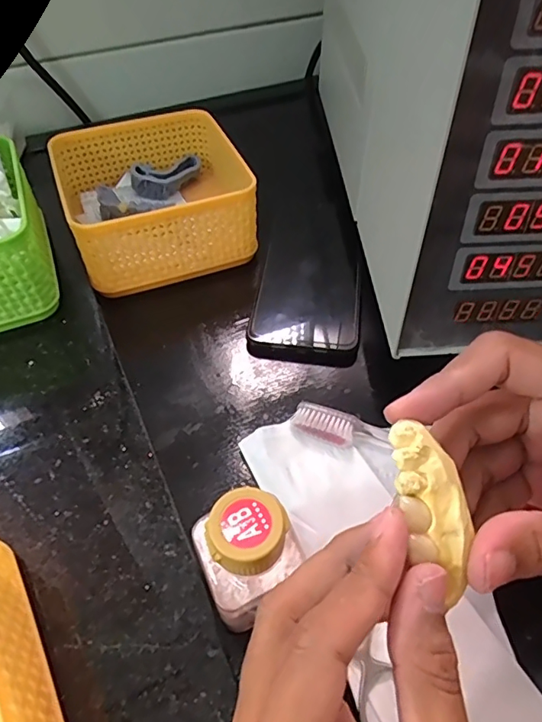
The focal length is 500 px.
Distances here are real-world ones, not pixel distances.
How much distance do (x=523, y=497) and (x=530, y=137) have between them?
0.154m

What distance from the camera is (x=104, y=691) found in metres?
0.198

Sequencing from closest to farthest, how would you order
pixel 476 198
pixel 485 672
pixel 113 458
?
pixel 485 672 → pixel 476 198 → pixel 113 458

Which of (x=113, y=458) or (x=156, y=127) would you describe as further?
(x=156, y=127)

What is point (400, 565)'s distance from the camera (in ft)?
0.482

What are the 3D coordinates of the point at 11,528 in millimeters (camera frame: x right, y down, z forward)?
(-123, 80, 239)

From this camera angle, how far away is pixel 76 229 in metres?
0.323

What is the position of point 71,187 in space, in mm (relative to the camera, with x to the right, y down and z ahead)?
(-164, -142, 412)

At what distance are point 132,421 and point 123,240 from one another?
0.130 m

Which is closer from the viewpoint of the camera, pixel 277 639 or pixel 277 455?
pixel 277 639

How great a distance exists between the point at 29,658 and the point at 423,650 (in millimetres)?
143

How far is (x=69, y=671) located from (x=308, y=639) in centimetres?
12.2

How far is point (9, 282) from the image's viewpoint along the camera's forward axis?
0.297 metres

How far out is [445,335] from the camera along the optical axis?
29.0 cm

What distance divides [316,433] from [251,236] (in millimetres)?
167

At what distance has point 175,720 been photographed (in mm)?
192

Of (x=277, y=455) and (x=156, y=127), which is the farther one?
(x=156, y=127)

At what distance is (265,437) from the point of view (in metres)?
0.281

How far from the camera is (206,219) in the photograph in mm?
348

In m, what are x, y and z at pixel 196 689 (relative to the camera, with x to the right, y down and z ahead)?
(-0.029, 0.129, 0.198)

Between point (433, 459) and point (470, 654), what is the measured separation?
0.115 metres

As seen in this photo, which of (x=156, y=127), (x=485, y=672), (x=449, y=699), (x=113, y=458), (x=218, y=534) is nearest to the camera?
(x=449, y=699)

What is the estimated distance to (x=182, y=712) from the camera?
7.61 inches
